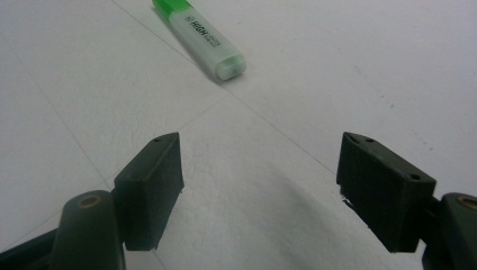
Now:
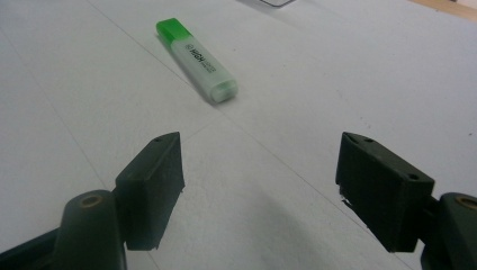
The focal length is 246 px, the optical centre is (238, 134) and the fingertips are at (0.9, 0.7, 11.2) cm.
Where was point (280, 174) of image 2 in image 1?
[296, 159]
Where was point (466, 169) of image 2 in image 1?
out of view
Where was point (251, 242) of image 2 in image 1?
[267, 235]
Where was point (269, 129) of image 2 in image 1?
[282, 110]
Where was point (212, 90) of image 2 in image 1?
[217, 66]
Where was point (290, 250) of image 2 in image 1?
[312, 243]
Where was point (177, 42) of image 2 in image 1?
[176, 14]
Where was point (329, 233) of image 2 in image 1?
[353, 224]
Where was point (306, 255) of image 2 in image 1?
[329, 249]
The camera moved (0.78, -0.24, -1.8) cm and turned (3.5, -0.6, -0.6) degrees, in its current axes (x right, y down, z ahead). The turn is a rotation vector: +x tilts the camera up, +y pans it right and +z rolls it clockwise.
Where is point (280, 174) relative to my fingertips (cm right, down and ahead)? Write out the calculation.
Match in image 1: (296, 159)
Lens distortion: small
Without the rotation = (296, 159) rotated by (-3.5, 0.6, 0.6) degrees = (299, 175)
Disparity in x = 299 − 280 = 19 px
Pixels from centre = 299 − 238 = 61 px
Depth = (focal length × move right − pixels from centre × move ahead) ÷ disparity = (246 × 0.78 − 61 × (-1.8)) ÷ 19 = (191.88 − (-109.8)) ÷ 19 = 301.68 ÷ 19 = 15.9 cm
Right of the camera = (x − centre x) × depth ÷ focal length = (280 − 238) × 15.9 ÷ 246 = 2.7 cm
Down from the camera = (y − centre y) × depth ÷ focal length = (174 − 134) × 15.9 ÷ 246 = 2.6 cm
From the fingertips = (right, down, depth) − fingertips = (2.7, 2.6, 15.9) − (0.9, 0.7, 11.2) = (1.8, 1.9, 4.7) cm
Between the fingers? no
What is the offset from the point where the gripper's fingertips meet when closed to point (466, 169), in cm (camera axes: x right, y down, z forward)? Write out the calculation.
Match in image 1: out of view, so can't triangulate
Depth by eye ≈ 16.5 cm
Right of the camera ≈ 15.5 cm
Down from the camera ≈ 2.4 cm
From the fingertips = (right, down, depth) − fingertips = (15.5, 2.4, 16.5) − (0.9, 0.7, 11.2) = (14.6, 1.7, 5.3) cm
Between the fingers? no
